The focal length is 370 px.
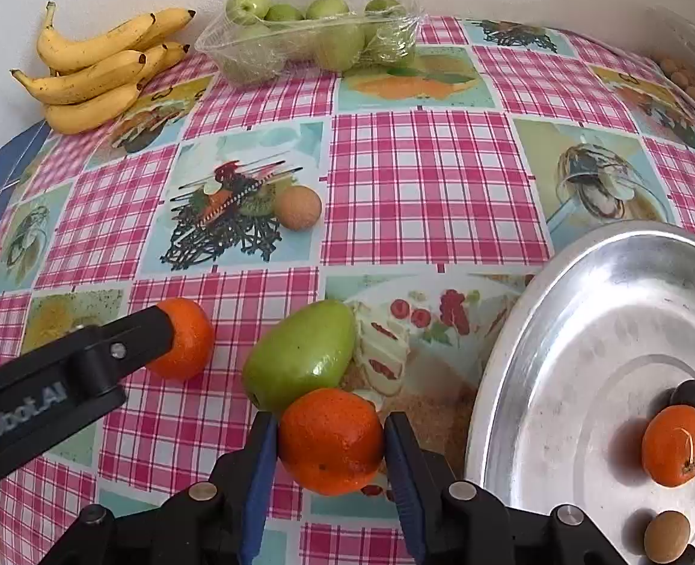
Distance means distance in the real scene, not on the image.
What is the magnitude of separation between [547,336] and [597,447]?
6.0cm

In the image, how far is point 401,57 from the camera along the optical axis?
25.6 cm

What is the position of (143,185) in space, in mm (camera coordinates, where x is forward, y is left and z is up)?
(250, 156, 80)

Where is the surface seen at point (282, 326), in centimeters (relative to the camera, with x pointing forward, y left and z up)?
(14.7, 2.6, -1.8)

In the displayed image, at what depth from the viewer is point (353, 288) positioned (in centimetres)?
18.4

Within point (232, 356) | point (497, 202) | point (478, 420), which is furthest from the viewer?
point (497, 202)

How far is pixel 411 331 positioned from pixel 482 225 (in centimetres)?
7.4

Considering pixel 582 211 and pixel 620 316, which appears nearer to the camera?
pixel 620 316

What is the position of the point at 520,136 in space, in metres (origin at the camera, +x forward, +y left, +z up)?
(0.218, -0.117, 0.102)

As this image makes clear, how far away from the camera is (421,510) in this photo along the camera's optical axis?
0.07 metres

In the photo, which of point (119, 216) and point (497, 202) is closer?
point (497, 202)

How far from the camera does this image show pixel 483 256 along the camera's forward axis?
0.596ft

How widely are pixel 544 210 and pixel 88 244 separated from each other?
319 millimetres

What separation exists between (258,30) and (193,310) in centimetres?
29.3

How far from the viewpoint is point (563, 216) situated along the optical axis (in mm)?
188

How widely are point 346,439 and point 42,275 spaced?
0.29 metres

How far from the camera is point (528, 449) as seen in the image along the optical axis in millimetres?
135

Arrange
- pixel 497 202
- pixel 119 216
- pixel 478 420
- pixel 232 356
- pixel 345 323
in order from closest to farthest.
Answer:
1. pixel 478 420
2. pixel 345 323
3. pixel 232 356
4. pixel 497 202
5. pixel 119 216

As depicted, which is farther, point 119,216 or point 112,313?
point 119,216

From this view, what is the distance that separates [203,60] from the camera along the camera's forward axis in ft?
1.14

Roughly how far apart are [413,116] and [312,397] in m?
0.20

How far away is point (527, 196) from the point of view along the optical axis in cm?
19.6

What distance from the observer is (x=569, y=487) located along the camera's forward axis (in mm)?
124
